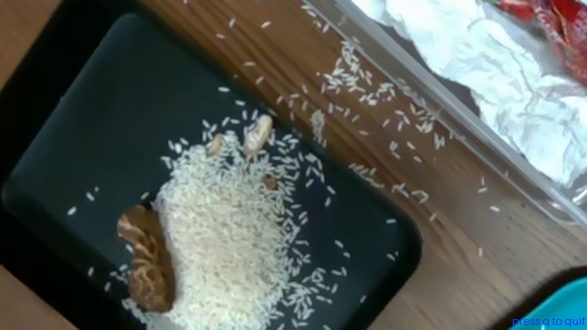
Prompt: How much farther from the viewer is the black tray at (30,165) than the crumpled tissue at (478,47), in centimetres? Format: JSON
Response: {"estimate_cm": 11.0}

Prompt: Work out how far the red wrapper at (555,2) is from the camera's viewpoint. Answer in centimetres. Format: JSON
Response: {"estimate_cm": 30.2}

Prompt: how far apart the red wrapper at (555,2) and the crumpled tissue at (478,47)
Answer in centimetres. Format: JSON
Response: {"estimate_cm": 5.0}

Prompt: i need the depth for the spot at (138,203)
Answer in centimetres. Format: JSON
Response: {"estimate_cm": 39.7}

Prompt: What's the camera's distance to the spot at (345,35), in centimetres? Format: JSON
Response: {"estimate_cm": 37.0}

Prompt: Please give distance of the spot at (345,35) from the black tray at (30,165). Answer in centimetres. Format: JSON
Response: {"estimate_cm": 23.6}

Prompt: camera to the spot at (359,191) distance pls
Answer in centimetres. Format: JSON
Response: {"estimate_cm": 36.3}

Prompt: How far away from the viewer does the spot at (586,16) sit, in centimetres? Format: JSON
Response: {"estimate_cm": 29.7}

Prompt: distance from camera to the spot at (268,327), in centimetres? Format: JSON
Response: {"estimate_cm": 37.4}

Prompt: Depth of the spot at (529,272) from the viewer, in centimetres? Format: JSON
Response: {"estimate_cm": 33.6}

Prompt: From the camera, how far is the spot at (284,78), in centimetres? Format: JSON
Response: {"estimate_cm": 37.9}

